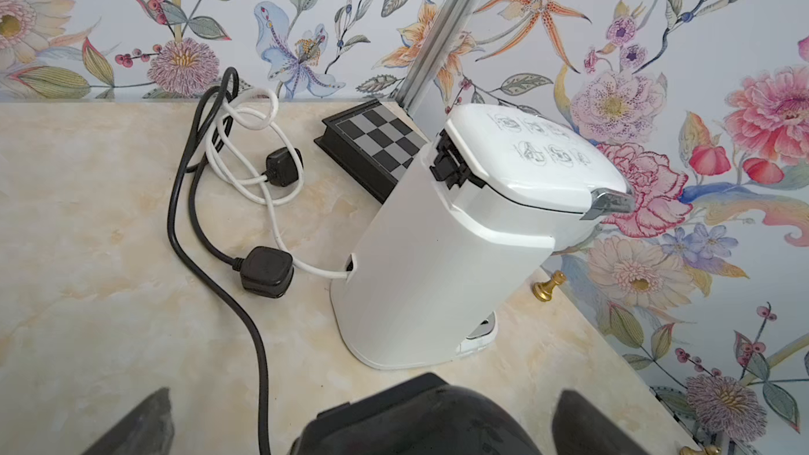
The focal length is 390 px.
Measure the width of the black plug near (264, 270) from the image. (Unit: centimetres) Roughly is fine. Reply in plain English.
Measured across, the black plug near (264, 270) comes to 5 cm.
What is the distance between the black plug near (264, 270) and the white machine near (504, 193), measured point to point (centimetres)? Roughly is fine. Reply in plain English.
The real-world distance between the black plug near (264, 270) and the white machine near (504, 193) is approximately 22 cm.
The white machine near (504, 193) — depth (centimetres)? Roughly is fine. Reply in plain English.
The white machine near (504, 193) sits 26 cm from the camera.
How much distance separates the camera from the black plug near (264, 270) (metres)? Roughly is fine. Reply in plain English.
The black plug near (264, 270) is at a depth of 0.36 m.
